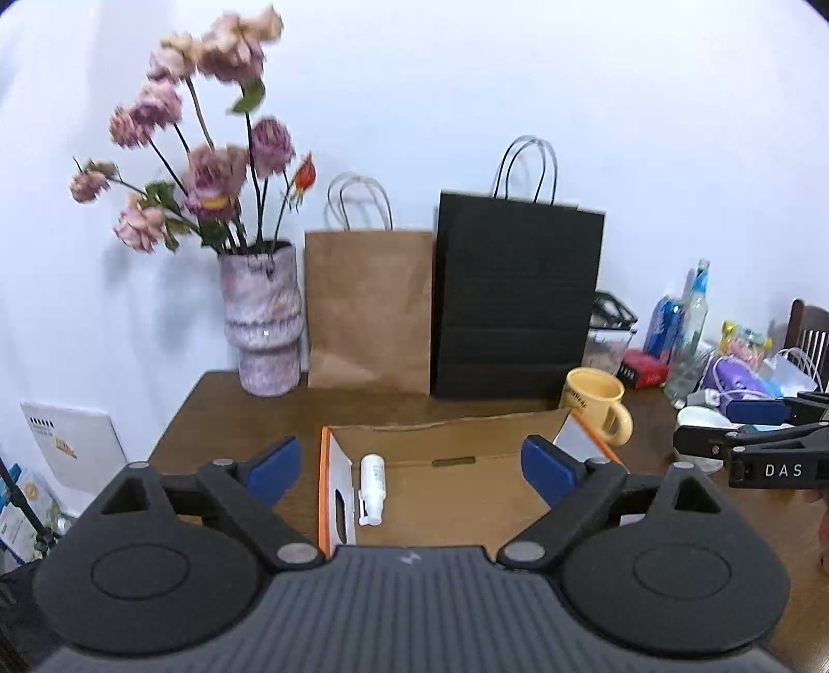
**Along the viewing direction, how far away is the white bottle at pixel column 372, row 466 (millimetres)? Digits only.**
445

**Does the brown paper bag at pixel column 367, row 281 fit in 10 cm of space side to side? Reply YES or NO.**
NO

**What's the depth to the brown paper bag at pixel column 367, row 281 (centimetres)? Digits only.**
60.2

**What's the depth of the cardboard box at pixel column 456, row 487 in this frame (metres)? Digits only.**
0.454

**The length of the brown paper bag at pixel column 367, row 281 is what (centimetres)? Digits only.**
35.1

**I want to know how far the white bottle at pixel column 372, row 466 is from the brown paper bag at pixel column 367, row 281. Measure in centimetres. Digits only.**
29.2

